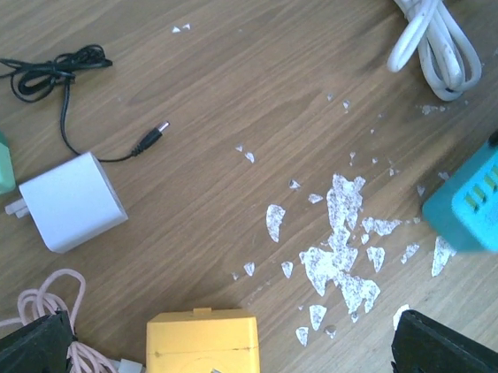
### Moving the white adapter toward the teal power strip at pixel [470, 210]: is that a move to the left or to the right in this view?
right

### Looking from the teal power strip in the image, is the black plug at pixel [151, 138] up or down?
up

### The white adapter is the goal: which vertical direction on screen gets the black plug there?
down

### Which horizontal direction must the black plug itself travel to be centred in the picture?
right

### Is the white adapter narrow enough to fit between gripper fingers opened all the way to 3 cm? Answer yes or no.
no

